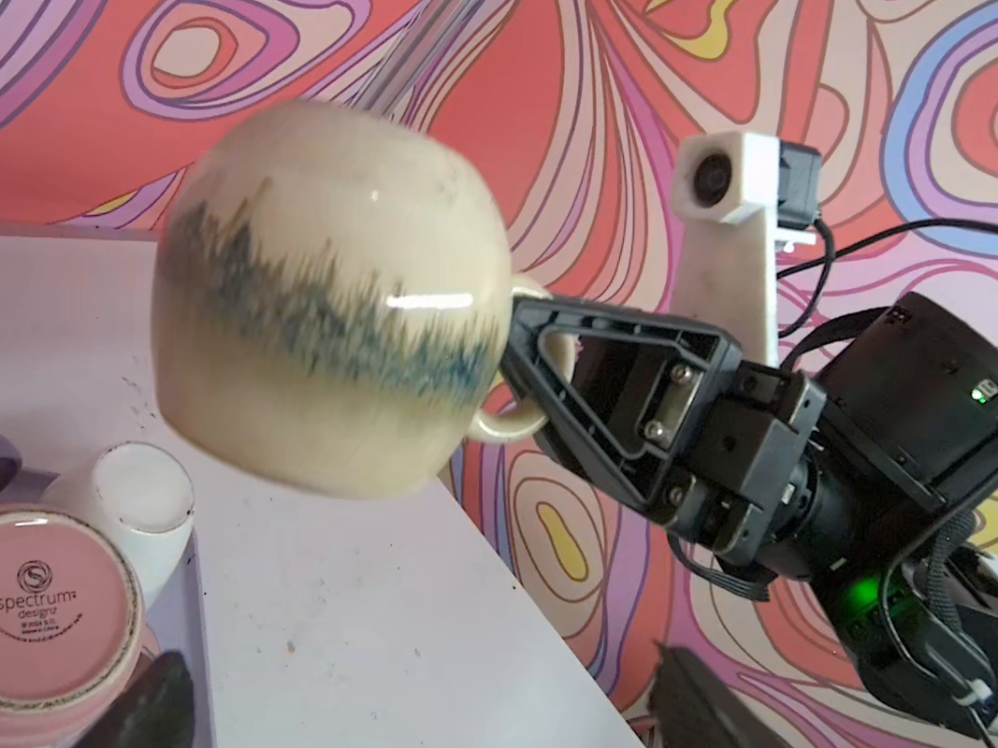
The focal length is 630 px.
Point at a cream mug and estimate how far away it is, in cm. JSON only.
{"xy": [328, 305], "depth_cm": 13.8}
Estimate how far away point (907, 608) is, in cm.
25.6
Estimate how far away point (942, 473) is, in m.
0.253
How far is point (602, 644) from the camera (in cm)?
73.6
